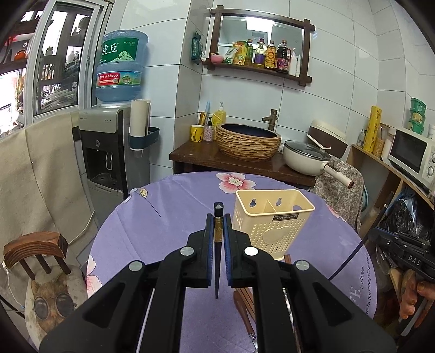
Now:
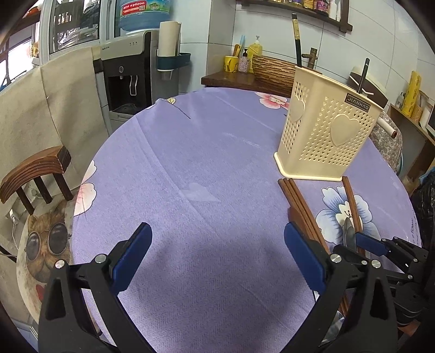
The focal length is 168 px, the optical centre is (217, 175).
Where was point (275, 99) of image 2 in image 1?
[234, 180]
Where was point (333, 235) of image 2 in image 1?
hidden
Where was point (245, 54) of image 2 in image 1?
[209, 123]
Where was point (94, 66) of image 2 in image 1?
[73, 133]
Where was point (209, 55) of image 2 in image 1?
[176, 129]
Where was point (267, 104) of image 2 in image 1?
[226, 188]
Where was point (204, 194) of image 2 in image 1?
hidden
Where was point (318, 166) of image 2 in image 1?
hidden
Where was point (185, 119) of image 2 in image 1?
[156, 217]
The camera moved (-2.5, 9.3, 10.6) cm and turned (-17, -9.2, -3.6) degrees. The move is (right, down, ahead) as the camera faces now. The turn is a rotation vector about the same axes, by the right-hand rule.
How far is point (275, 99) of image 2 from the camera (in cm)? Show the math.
In image 1: (234, 180)
Lens distortion: too large to triangulate
Depth ≈ 49.8 cm
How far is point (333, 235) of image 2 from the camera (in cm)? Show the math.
In image 1: hidden, so can't triangulate
Depth ≈ 16.6 cm
